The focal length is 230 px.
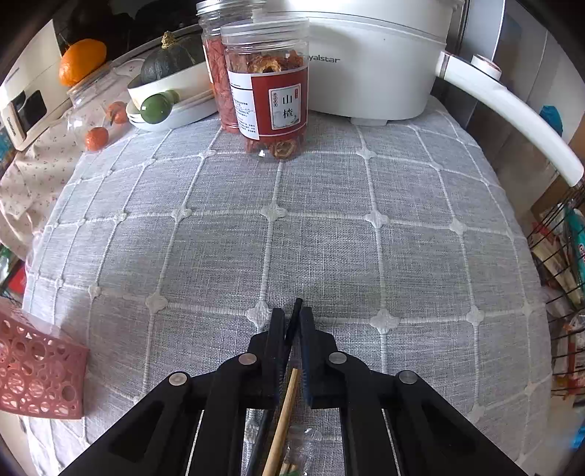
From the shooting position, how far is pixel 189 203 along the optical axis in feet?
0.540

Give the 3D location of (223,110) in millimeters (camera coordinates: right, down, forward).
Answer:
(-67, -126, 190)

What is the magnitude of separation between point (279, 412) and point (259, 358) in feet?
0.163

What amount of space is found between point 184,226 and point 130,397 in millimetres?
130

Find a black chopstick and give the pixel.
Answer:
[296, 311]

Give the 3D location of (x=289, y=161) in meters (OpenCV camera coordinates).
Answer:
(-0.003, -0.064, 0.183)

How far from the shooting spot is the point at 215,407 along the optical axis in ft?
0.160

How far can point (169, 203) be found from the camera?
0.166 meters

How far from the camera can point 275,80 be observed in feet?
0.395

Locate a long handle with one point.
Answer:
[513,119]

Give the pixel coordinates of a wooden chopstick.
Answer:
(282,422)

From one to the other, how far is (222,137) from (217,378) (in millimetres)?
213

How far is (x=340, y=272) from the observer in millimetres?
133

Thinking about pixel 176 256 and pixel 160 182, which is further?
pixel 160 182

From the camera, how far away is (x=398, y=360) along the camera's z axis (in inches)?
4.11

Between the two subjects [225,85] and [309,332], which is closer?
[309,332]

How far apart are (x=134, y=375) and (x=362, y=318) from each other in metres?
0.150

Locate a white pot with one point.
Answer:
[365, 53]

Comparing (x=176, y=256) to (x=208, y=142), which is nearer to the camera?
(x=176, y=256)

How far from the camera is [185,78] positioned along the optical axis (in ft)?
0.543

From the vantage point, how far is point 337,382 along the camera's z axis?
66mm
